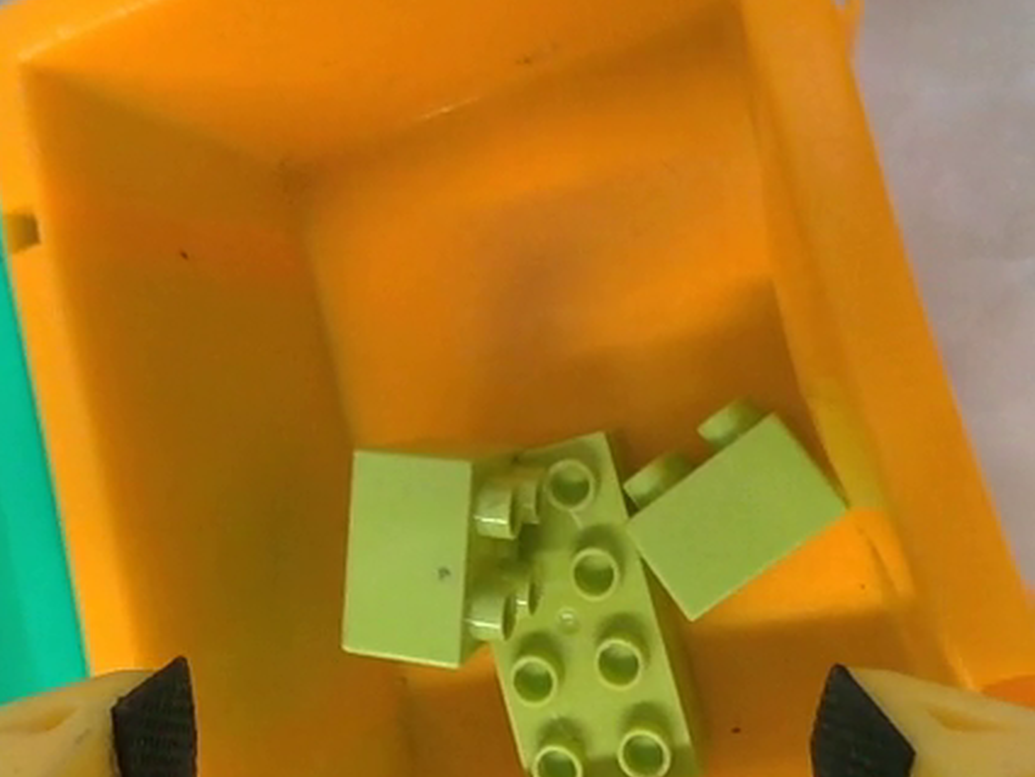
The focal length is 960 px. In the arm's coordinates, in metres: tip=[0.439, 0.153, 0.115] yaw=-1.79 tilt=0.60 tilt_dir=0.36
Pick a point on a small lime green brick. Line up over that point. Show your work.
Small lime green brick: at (714, 527)
Where the gripper would land: (642, 586)
Error right in the picture ≈ 0.011 m
Error up in the picture ≈ 0.011 m
Picture right, in the arm's axes = (cos(yaw), sin(yaw)) = (cos(-1.79), sin(-1.79)) = (-0.217, -0.976)
Picture up, in the arm's axes = (-sin(yaw), cos(yaw)) = (0.976, -0.217)
Move = error right × picture right + error up × picture up = 0.011 × (-0.217, -0.976) + 0.011 × (0.976, -0.217) = (0.008, -0.013) m
Goal = tip + move = (0.439, 0.153) + (0.008, -0.013) = (0.447, 0.140) m
Distance to move = √(0.008² + (-0.013)²) = 0.015 m
Lined up to begin with (within 0.02 m)? 0.015 < 0.02, so yes
